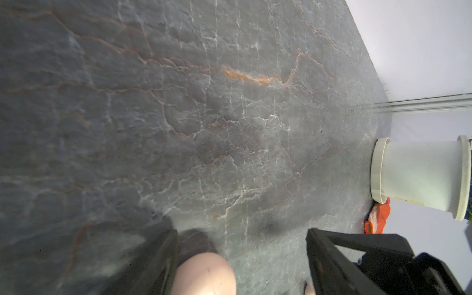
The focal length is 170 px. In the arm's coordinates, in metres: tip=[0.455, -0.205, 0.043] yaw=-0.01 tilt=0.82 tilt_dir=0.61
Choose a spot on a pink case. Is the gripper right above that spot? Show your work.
Pink case: pixel (204, 276)
Where the gripper would land: (210, 222)
Offset right in the picture ≈ -0.017 m
Offset up in the picture ≈ -0.016 m
Picture right, in the arm's axes = (cos(yaw), sin(yaw)) = (cos(-0.01), sin(-0.01)) = (1.000, -0.010)
Picture up, in the arm's axes = (-sin(yaw), cos(yaw)) = (0.010, 1.000)
Move = offset right × picture right + offset up × picture up = -0.017 × (1.000, -0.010) + (-0.016) × (0.010, 1.000) = (-0.017, -0.016) m
New position = tip + move = (0.455, -0.205) + (-0.017, -0.016) = (0.438, -0.221) m
Distance to move = √((-0.017)² + (-0.016)²) = 0.023 m
Lined up (within 0.02 m)? 0.023 ≥ 0.02, so no
